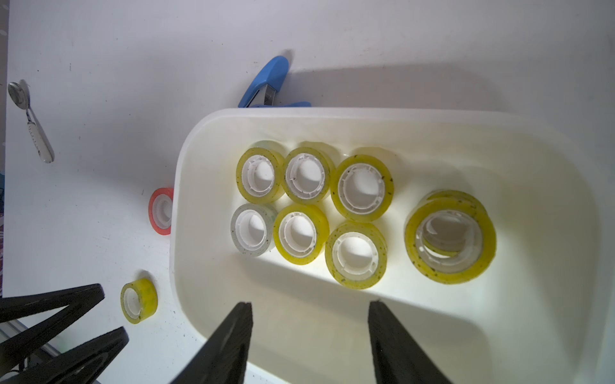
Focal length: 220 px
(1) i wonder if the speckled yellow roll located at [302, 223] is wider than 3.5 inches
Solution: No
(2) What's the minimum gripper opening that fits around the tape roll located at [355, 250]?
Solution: About 1.9 inches
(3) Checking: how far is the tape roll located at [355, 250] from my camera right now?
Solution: About 7.4 inches
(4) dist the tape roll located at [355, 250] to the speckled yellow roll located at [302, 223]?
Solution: About 2.1 inches
